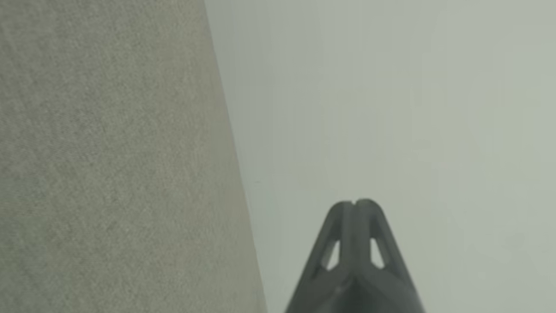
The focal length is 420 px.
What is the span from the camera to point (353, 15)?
57.8cm

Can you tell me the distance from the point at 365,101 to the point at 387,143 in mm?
82

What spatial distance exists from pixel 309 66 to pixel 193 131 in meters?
0.313

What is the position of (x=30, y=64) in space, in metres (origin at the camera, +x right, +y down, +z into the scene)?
(-0.100, -0.037, 0.198)

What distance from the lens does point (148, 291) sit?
0.900 feet

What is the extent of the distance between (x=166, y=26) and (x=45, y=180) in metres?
0.156

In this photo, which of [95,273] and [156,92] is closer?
[95,273]

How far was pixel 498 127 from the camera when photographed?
616mm

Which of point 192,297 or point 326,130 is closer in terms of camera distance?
point 192,297

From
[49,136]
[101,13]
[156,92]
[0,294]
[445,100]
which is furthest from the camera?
[445,100]

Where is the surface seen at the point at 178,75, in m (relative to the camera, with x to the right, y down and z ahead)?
(-0.071, -0.059, 0.333)

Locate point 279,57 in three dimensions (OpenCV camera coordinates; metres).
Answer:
(0.004, -0.143, 0.628)

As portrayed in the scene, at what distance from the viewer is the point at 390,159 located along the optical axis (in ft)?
2.226

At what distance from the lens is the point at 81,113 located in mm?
226

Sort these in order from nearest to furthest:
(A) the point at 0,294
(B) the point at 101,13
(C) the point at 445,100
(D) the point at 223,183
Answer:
(A) the point at 0,294
(B) the point at 101,13
(D) the point at 223,183
(C) the point at 445,100

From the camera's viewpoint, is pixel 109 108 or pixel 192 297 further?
pixel 192 297

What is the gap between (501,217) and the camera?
0.697 meters

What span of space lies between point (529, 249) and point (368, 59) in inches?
19.21

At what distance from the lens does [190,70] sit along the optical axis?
1.171 feet

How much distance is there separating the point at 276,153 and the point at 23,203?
0.529 metres

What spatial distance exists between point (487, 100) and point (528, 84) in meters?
0.065

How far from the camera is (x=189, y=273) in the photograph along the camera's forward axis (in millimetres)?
332

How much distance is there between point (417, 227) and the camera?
0.739 metres
